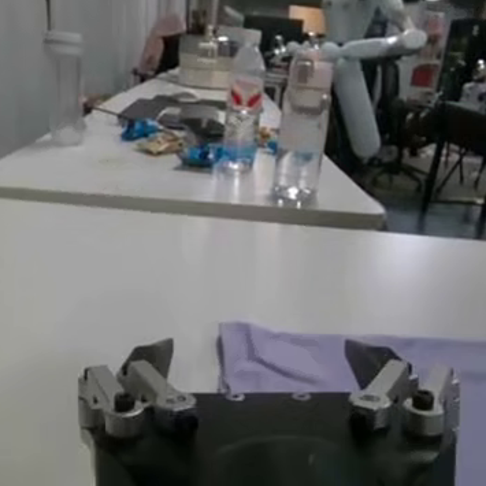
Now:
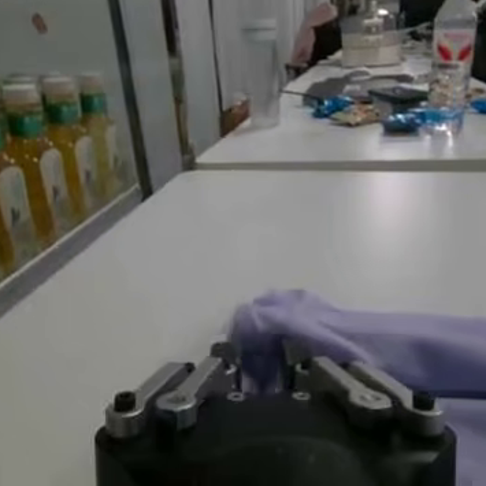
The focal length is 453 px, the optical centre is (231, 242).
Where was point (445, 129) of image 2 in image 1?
[237, 168]
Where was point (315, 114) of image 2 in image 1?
[124, 136]
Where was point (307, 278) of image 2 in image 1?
[15, 345]
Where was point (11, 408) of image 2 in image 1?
out of view
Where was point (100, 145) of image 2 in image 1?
out of view
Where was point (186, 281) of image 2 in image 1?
out of view
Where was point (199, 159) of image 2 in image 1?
out of view
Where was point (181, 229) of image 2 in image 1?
out of view
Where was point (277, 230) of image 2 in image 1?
[11, 280]
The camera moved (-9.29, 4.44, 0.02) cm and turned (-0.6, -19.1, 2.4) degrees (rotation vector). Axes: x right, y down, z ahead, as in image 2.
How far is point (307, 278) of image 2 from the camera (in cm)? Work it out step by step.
In image 1: (15, 345)
Lens distortion: small
With the camera's turn undone = (15, 345) rotated by (0.6, 19.1, -2.4) degrees = (184, 336)
Shift in x = 184 - 307 = -123 px
Pixels from centre = 184 - 231 = -47 px
Depth = (focal length * move right - pixels from centre * move ahead) / shift = (453 * (-9.29) - (-47) * 0.02) / (-123) = (-4208.37 - (-0.94)) / (-123) = -4207.43 / (-123) = 34.2 cm
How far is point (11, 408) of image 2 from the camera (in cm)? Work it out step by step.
In image 1: out of view, so can't triangulate
Estimated depth ≈ 23.9 cm
